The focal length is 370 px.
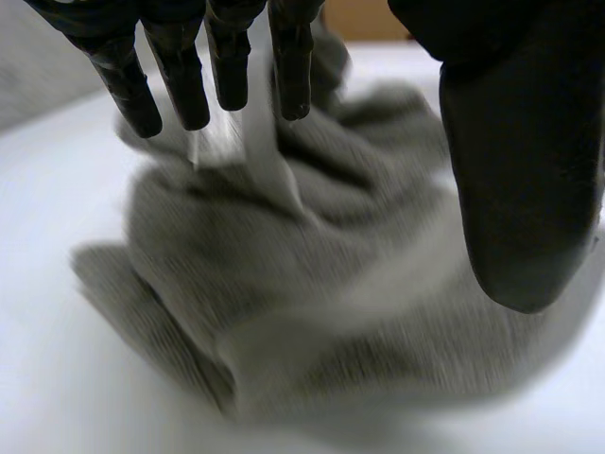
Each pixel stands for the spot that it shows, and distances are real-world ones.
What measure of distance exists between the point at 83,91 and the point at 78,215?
1.479 feet

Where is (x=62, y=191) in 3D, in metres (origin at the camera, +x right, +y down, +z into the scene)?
(-0.254, -0.041, 0.388)

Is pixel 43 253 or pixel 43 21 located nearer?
pixel 43 253

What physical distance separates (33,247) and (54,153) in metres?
0.22

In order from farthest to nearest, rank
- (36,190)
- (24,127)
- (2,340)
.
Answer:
1. (24,127)
2. (36,190)
3. (2,340)

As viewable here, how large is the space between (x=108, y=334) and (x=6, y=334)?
2.92 inches

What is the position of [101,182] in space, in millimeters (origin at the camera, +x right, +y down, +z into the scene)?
(-214, -51, 391)

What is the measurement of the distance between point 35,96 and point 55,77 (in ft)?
0.16

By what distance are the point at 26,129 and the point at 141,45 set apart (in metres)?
0.29

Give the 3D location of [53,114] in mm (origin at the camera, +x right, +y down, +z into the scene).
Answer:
(-425, -196, 626)

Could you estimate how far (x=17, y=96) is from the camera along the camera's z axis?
1.935 feet

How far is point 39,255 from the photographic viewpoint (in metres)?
0.30

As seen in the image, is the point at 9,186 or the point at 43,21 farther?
the point at 43,21

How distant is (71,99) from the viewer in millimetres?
658

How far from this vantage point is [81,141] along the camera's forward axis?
1.635 feet

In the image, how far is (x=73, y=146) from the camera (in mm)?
490

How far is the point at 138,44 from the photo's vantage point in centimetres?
73.7

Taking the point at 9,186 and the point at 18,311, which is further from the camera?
the point at 9,186

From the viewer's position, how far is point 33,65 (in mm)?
599

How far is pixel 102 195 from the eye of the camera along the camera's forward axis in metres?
0.37

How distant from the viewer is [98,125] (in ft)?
1.77

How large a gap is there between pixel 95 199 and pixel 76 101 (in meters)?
0.42

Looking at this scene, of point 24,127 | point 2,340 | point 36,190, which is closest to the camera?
point 2,340
